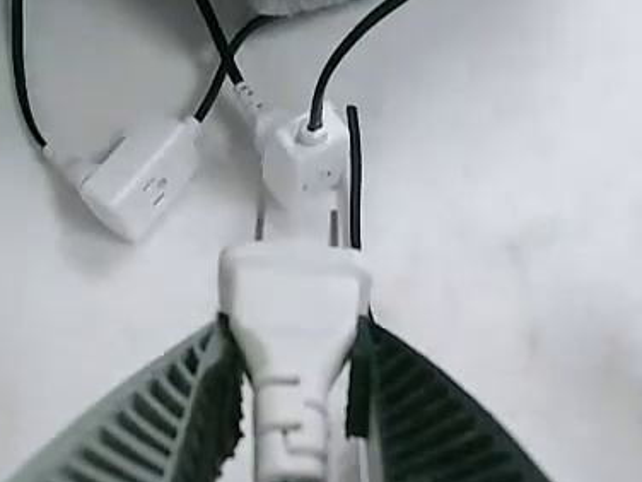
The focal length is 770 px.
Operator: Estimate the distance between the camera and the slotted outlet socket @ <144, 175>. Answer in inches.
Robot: 12.3
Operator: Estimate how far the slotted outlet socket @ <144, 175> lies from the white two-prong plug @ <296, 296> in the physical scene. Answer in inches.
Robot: 7.9
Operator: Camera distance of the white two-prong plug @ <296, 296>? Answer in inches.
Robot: 4.9
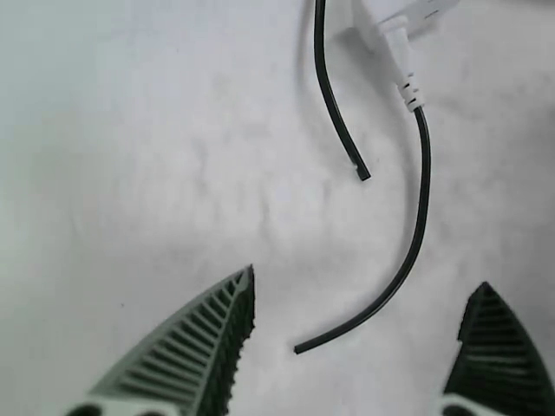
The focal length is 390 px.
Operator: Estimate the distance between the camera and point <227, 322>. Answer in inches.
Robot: 4.0
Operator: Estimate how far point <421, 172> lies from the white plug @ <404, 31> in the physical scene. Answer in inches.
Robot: 2.4
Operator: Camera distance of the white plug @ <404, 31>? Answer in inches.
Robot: 6.7
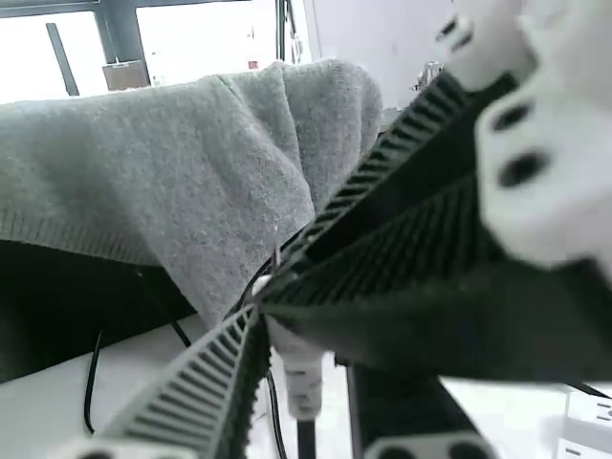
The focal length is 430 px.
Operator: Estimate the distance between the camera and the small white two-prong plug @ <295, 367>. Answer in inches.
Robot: 4.4
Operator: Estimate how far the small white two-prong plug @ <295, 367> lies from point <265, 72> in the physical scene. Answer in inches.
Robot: 13.2
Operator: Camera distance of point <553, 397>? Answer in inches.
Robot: 11.9
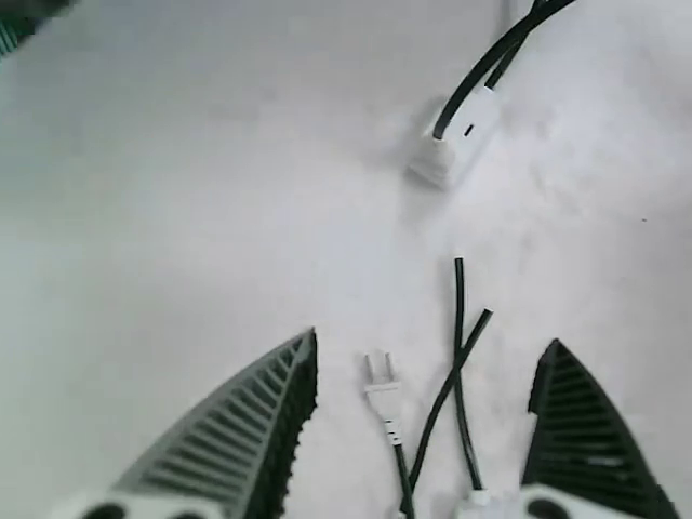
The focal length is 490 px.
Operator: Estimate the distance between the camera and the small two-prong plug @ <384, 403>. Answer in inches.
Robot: 11.3
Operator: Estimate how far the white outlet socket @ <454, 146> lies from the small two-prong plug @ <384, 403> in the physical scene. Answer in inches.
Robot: 6.1
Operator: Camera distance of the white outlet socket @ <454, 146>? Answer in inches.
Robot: 10.9
